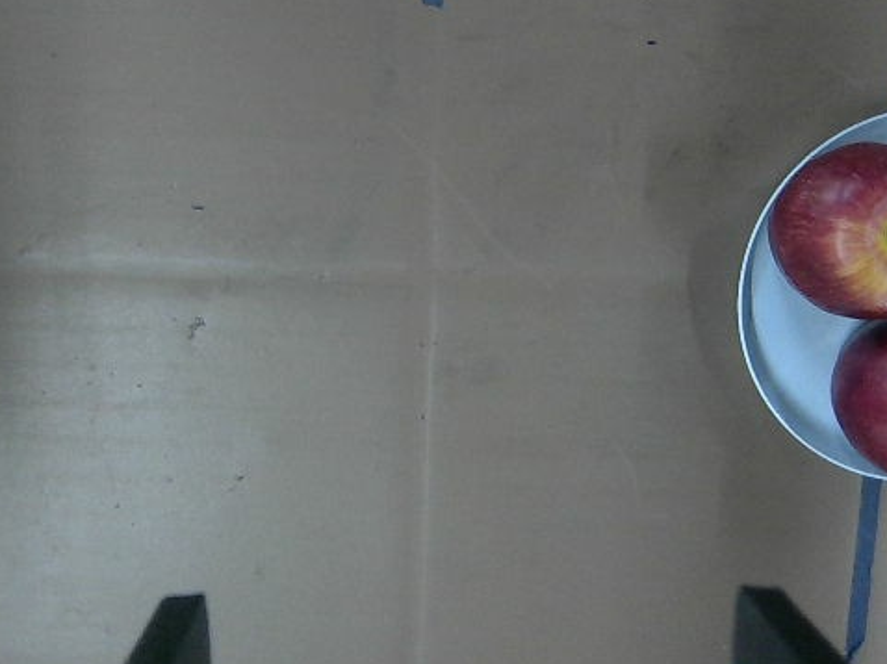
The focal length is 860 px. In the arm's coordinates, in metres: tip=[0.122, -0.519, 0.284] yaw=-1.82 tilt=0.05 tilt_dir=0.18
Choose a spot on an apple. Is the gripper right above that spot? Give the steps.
Apple: pixel (871, 221)
Going straight down, the gripper lands at: (440, 387)
Error right in the image ≈ 0.180 m
Error up in the image ≈ 0.079 m
Image right, in the arm's axes = (cos(yaw), sin(yaw)) = (cos(-1.82), sin(-1.82)) = (-0.247, -0.969)
Image up, in the arm's axes = (-sin(yaw), cos(yaw)) = (0.969, -0.247)
Move = error right × image right + error up × image up = 0.180 × (-0.247, -0.969) + 0.079 × (0.969, -0.247) = (0.032, -0.194) m
Goal = tip + move = (0.122, -0.519) + (0.032, -0.194) = (0.154, -0.713) m
Length of the move = √(0.032² + (-0.194)²) = 0.197 m
Lined up (within 0.02 m)? 0.197 ≥ 0.02, so no
